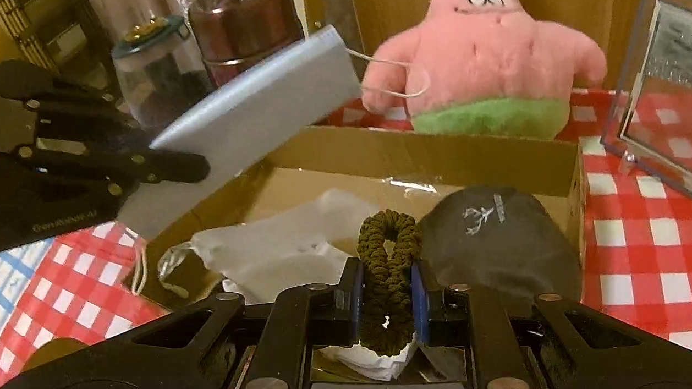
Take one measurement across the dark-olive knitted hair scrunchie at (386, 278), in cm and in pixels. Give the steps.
True size ≈ 5.0 cm
Opposite edges: (380, 354), (392, 210)
Size in pixels = √((392 − 380)² + (354 − 210)²) = 144 px
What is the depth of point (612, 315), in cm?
25.9
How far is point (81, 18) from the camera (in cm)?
160.5
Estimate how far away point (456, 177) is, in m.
0.369
